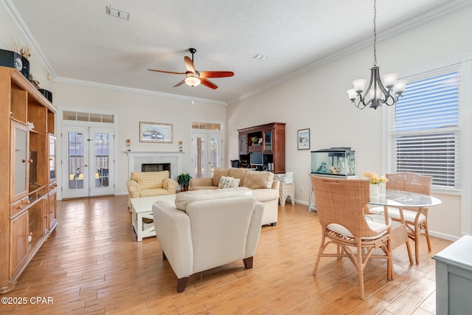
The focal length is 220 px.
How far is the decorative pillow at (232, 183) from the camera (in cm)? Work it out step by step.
Opposite edges: (223, 182), (240, 182)
Physical span: about 34.8 cm
Span in the image = 240 - 223 = 17 px
Distance from the camera = focal length * physical span / span in the image = 220 * 34.8 / 17 = 450.4 cm
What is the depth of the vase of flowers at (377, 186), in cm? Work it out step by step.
Opposite edges: (373, 172), (373, 197)
Physical span: about 26.1 cm
Span in the image = 197 - 172 = 25 px
Distance from the camera = focal length * physical span / span in the image = 220 * 26.1 / 25 = 229.7 cm
